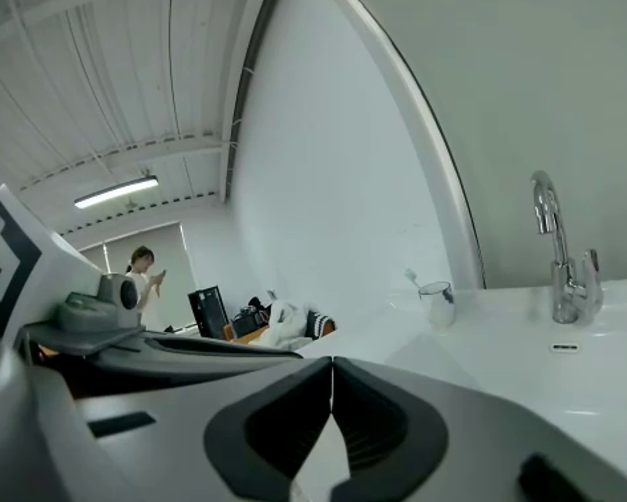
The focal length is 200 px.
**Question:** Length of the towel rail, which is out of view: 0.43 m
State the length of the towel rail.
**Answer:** The towel rail is 0.43 m long.

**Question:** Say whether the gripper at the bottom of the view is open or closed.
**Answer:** Closed, or nearly so

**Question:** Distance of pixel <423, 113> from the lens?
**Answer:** 20.3 in.

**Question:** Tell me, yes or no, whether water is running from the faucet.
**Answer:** No

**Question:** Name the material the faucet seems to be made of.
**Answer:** Chrome-plated metal

